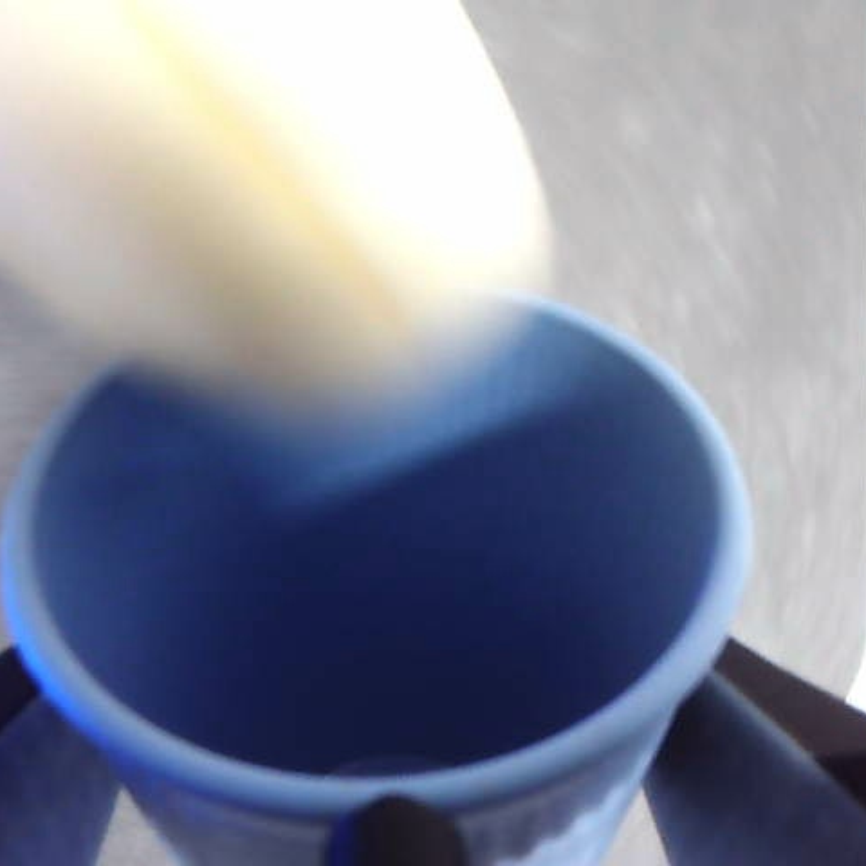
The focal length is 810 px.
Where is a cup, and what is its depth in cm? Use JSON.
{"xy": [453, 599], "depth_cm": 13.7}
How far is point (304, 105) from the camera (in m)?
0.136
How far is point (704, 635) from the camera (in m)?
0.069
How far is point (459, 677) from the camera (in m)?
0.145
